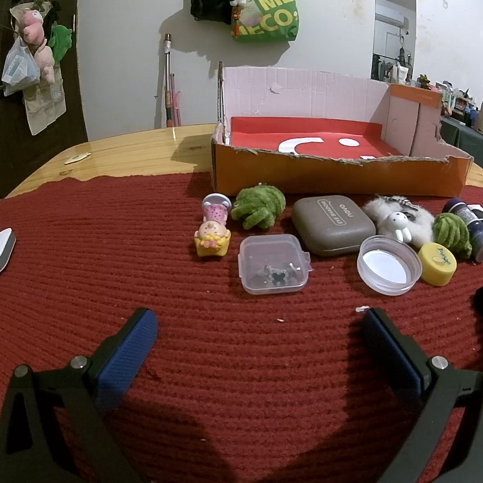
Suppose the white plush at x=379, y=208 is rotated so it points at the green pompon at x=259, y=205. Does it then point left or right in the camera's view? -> left
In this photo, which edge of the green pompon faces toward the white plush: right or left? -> right
